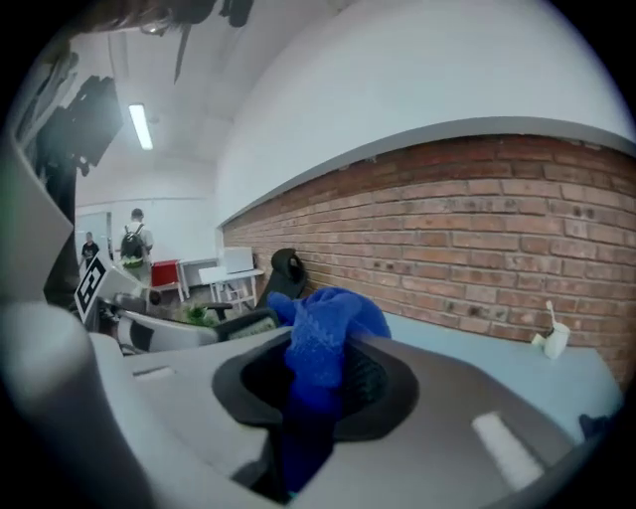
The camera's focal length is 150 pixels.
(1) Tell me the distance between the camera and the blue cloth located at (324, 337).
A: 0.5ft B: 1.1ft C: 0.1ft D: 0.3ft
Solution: D
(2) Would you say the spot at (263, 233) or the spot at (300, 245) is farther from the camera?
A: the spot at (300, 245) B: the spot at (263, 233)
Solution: B
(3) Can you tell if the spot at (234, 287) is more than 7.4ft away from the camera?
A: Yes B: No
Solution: B
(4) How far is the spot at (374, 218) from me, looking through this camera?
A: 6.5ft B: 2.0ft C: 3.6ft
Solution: B
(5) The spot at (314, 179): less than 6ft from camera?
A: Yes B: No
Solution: A
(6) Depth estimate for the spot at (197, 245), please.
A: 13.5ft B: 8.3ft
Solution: B
